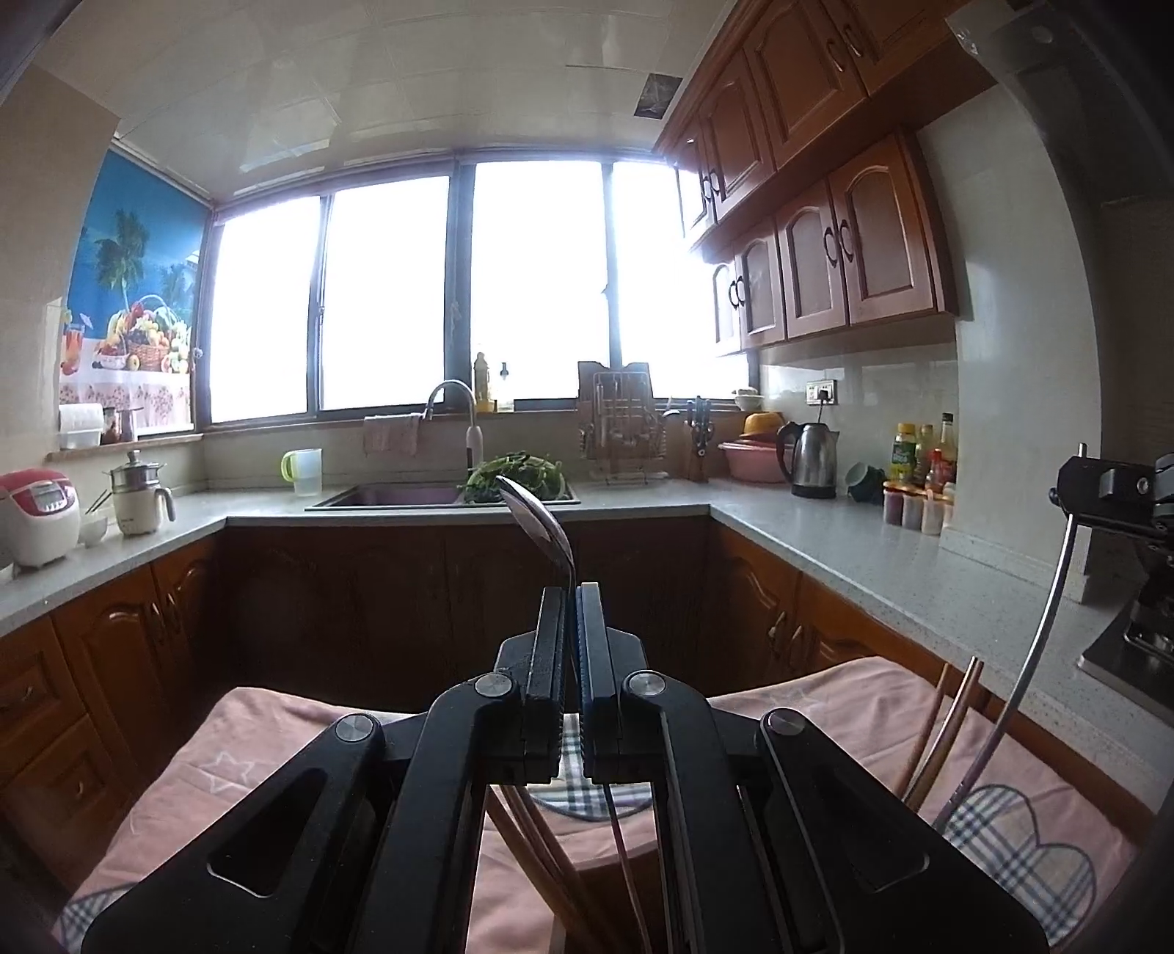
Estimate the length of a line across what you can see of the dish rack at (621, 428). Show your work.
True span ≈ 28.7 cm
Edge pixels: (580, 422), (662, 420)
Apparent span = √((662 − 580)² + (422 − 420)²) = 82 px
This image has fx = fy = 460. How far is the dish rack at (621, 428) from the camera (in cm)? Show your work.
Depth = focal length × true span / apparent span = 460 × 28.7 / 82 = 161.0 cm
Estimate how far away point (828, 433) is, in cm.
118.9
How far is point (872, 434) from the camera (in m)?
1.16
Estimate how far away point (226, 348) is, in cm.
167.8
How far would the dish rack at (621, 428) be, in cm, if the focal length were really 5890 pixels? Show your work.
Depth = focal length × true span / apparent span = 5890 × 28.7 / 82 = 2061.5 cm
